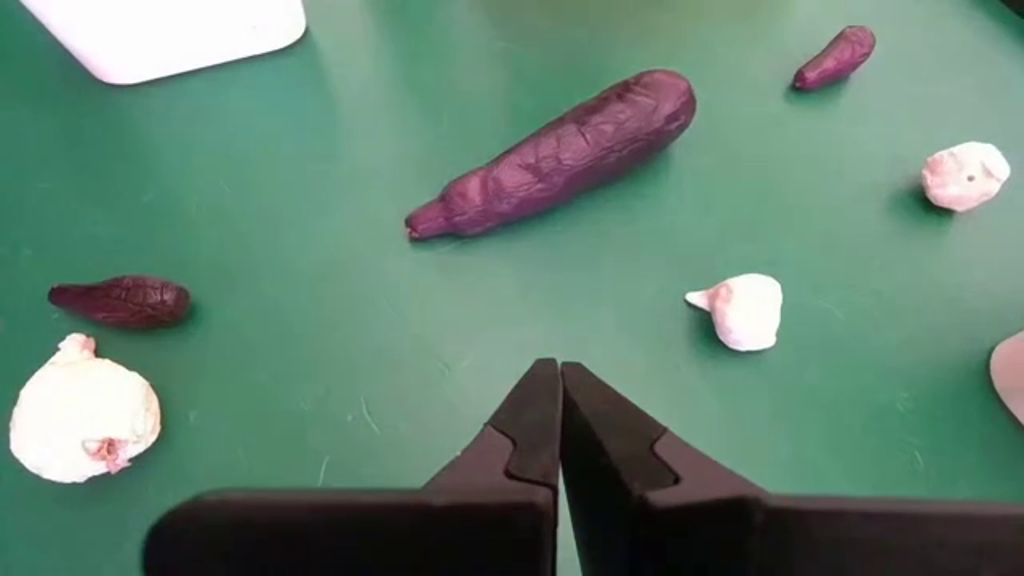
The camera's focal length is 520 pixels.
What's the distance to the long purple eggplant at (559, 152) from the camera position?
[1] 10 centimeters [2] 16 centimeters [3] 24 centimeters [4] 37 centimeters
3
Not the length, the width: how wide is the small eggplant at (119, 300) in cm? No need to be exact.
2 centimeters.
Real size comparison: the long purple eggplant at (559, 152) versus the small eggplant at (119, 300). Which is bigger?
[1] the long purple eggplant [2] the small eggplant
1
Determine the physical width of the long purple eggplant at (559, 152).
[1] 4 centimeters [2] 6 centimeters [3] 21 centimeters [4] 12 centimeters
1
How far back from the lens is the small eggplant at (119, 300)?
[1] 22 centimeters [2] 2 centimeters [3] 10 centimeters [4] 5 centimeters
1
